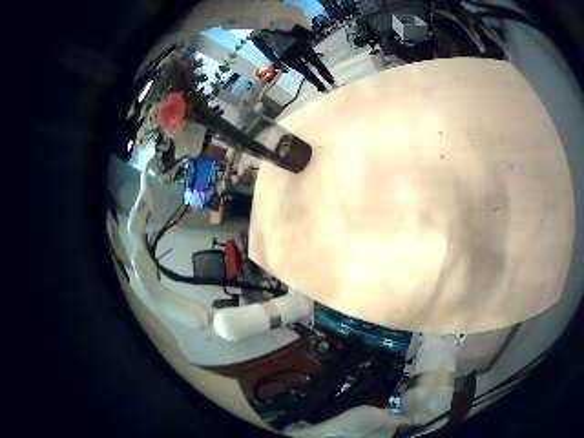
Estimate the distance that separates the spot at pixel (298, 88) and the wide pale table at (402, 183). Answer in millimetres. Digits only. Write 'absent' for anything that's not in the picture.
3070
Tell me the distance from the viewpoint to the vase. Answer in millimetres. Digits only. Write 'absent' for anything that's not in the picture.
373
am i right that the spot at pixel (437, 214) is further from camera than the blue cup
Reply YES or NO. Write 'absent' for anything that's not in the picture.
absent
